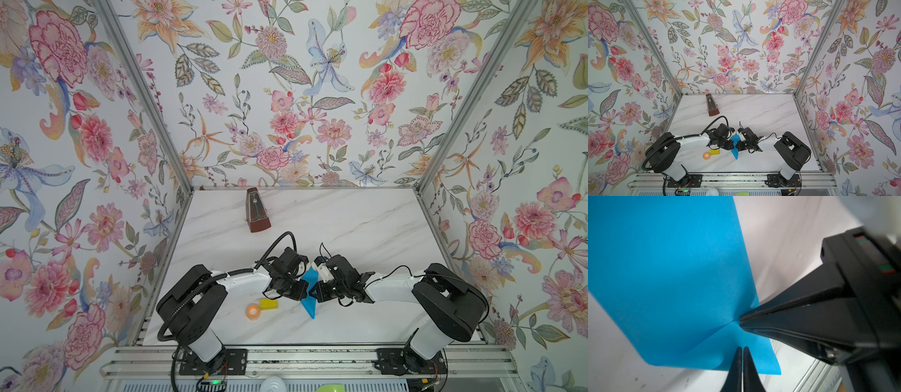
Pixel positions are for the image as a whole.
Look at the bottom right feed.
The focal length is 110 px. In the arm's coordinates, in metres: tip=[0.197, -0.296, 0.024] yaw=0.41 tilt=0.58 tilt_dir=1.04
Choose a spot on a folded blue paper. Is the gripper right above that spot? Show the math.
Folded blue paper: pixel (672, 272)
Going straight down, the gripper lands at: (735, 346)
Error right in the picture ≈ -0.046 m
Error up in the picture ≈ 0.065 m
Picture right, in the arm's axes = (cos(yaw), sin(yaw)) = (cos(0.41), sin(0.41)) = (0.917, 0.399)
Picture up, in the arm's axes = (-sin(yaw), cos(yaw)) = (-0.399, 0.917)
Move = error right × picture right + error up × picture up = -0.046 × (0.917, 0.399) + 0.065 × (-0.399, 0.917) = (-0.068, 0.041) m
Goal = tip + move = (0.197, -0.296) + (-0.068, 0.041) = (0.129, -0.255) m
Length of the move = √((-0.068)² + 0.041²) = 0.079 m
Lined up (within 0.02 m)? 0.079 ≥ 0.02, so no
